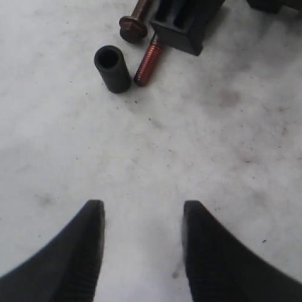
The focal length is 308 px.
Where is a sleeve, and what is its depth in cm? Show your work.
Location: (112, 69)
Endpoints: (100, 74), (126, 64)
Span in the image = √((126 - 100)² + (74 - 64)²) = 28 px
True span ≈ 1.7 cm
Depth = focal length · true span / span in the image = 308 · 1.7 / 28 = 18.7 cm
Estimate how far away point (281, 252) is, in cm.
17.9
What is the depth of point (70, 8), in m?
0.233
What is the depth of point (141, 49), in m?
0.218
